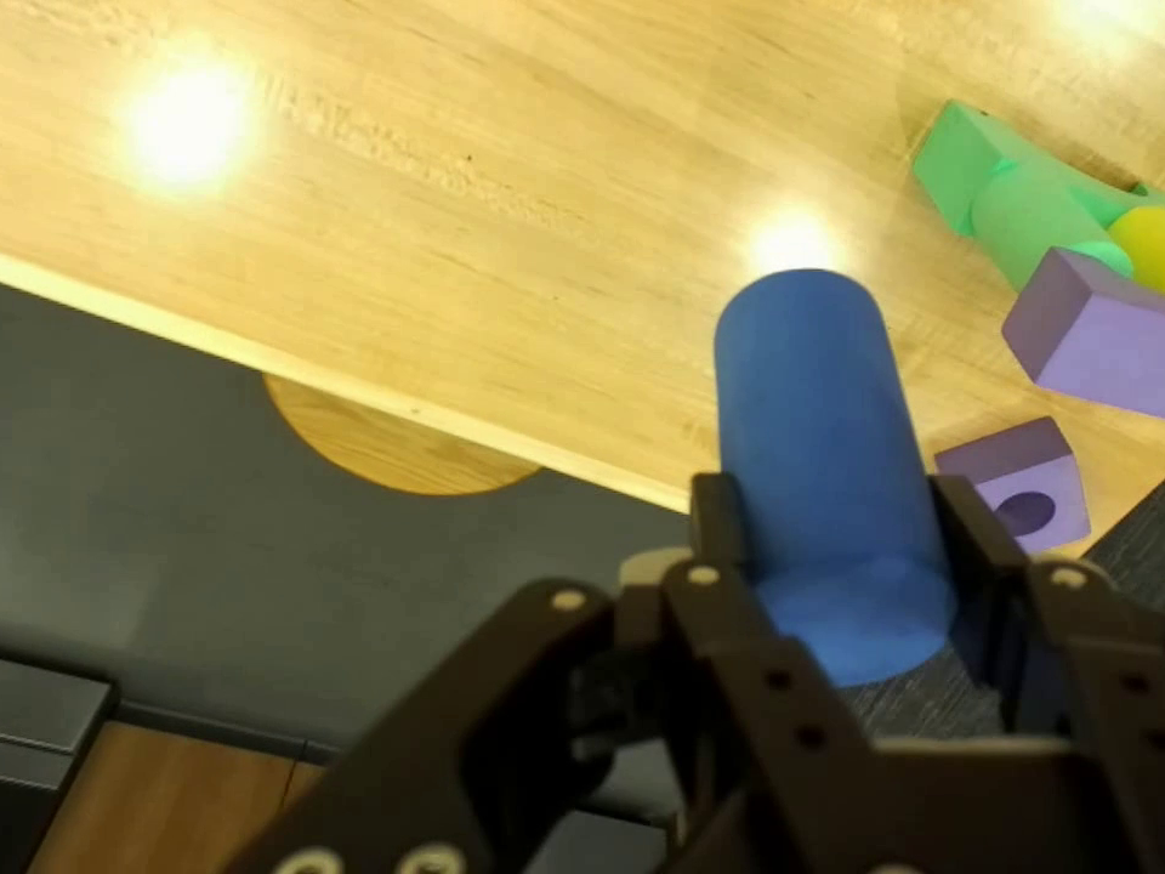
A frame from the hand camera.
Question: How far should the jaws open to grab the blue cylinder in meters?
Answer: 0.036 metres

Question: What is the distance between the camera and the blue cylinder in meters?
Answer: 0.163 metres

